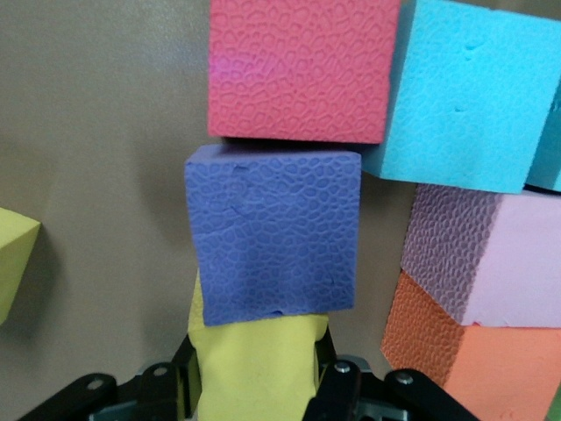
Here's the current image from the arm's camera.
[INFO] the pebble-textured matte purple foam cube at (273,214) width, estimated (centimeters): 5.4
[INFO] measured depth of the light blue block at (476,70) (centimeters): 11.0
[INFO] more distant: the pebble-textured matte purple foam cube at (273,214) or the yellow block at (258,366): yellow block
